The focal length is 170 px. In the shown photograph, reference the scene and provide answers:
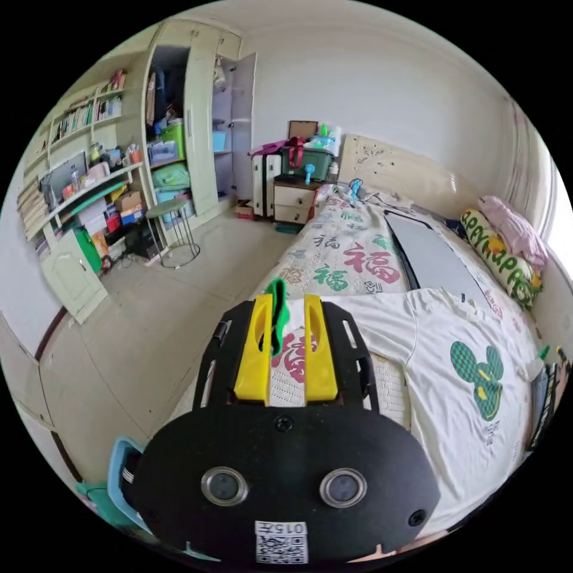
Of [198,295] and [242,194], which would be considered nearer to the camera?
[198,295]

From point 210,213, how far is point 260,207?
0.884 meters

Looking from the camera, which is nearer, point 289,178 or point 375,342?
point 375,342

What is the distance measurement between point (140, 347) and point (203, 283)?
773 millimetres

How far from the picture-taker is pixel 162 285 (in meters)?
1.389

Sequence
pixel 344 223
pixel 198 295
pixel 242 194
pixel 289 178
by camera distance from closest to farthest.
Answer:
pixel 344 223 < pixel 198 295 < pixel 289 178 < pixel 242 194

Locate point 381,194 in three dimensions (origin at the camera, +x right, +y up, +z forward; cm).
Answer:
(105.6, 110.1, 152.8)

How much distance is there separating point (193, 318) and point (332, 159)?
91.71 inches

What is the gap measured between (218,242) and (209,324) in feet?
3.857

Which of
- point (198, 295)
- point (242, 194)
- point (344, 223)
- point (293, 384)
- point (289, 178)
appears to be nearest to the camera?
point (293, 384)

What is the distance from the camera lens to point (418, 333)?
1.462 ft

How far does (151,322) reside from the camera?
1103mm

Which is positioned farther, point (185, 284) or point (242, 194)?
point (242, 194)

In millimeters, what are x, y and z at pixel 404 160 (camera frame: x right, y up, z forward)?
(1471, 1656, 1394)

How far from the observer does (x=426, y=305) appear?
51.8 cm

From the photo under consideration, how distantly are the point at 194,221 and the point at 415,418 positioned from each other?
9.321 ft

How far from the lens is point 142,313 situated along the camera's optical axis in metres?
1.148

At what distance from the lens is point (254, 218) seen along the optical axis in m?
2.330

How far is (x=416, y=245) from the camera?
34.50 inches

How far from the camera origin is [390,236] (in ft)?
3.207

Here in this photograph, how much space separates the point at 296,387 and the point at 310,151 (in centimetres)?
221.8

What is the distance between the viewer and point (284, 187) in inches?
67.63

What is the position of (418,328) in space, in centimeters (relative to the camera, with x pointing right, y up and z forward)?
(43.9, -12.2, 45.9)
